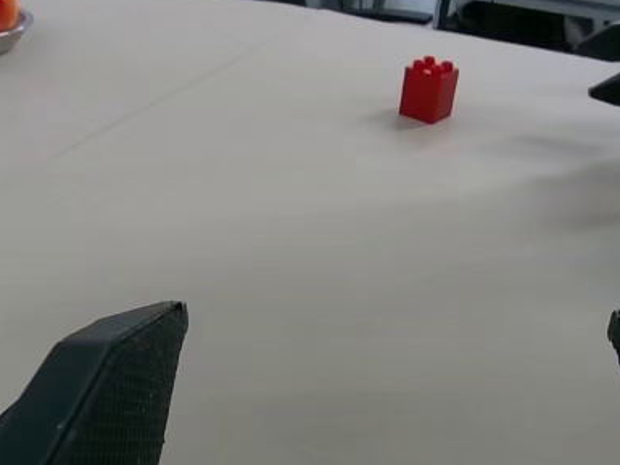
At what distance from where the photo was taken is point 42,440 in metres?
0.062

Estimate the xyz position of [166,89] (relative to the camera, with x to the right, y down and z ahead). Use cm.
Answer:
(-11.7, -11.7, 54.5)

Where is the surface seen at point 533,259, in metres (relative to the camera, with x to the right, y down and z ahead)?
(0.121, 0.015, 0.334)

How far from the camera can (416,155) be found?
1.484ft

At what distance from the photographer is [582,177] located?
1.406 feet

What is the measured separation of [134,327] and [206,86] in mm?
498

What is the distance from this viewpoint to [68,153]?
428 millimetres

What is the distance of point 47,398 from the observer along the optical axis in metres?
0.068

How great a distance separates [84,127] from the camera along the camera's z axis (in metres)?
0.469

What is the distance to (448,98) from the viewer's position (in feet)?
1.679

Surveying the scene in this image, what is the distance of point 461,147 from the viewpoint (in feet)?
1.544

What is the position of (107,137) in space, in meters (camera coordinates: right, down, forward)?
(-0.138, -0.064, 0.453)

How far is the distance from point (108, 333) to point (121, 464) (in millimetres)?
16

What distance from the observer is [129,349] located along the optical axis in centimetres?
8.0
